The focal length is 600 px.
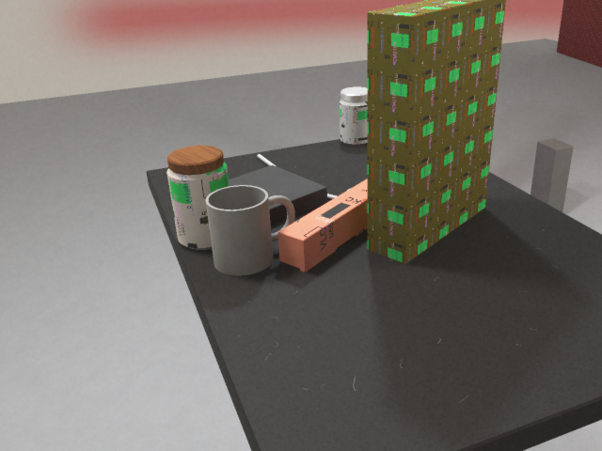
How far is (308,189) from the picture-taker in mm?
883

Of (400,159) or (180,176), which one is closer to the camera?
(400,159)

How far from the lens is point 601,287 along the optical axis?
2.171 feet

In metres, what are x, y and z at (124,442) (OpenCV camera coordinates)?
(-0.473, 0.582, 1.646)

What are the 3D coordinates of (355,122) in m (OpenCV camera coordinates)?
(0.098, -0.186, 1.088)

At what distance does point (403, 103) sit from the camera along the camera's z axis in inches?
25.36

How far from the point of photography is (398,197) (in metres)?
0.698

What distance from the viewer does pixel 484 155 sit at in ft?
2.648

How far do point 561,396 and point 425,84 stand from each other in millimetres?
343

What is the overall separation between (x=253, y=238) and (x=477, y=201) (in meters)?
0.328

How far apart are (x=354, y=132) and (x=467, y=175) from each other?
1.150 feet

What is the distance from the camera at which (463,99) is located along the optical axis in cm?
71.9

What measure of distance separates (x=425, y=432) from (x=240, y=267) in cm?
31.3

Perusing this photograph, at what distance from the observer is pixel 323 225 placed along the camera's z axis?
2.408ft

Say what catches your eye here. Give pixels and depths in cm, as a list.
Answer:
- box (324, 229): 73.4 cm
- mug (243, 228): 69.9 cm
- jar (354, 116): 108.2 cm

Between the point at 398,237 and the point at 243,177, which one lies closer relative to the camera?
the point at 398,237

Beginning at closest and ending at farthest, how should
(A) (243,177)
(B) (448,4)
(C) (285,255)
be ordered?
(B) (448,4) → (C) (285,255) → (A) (243,177)

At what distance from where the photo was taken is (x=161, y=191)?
968 millimetres
